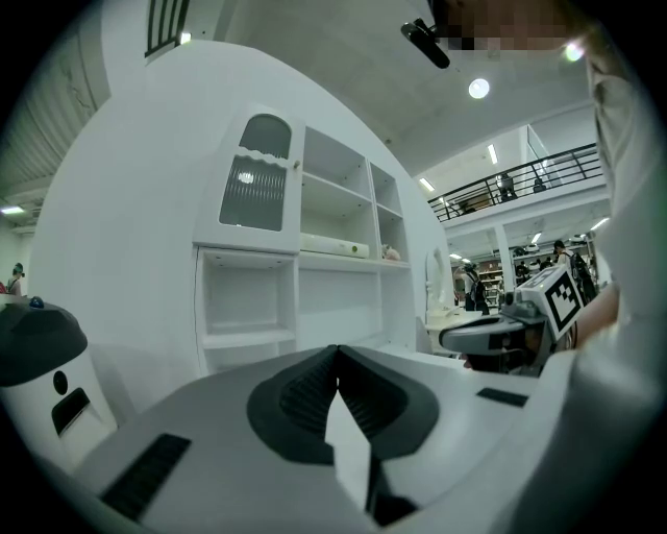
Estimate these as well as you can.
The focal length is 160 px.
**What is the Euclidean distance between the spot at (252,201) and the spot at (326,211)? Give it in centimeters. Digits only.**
46.1

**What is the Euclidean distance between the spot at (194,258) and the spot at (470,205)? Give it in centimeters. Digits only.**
506.3

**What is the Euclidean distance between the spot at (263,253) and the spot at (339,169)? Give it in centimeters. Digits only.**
74.8

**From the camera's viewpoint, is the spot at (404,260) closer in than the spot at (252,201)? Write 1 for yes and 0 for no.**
0

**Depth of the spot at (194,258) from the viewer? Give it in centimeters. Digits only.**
31.1

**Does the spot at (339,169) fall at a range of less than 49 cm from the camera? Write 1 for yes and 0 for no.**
0

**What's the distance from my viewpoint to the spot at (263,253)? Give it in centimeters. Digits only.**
41.6

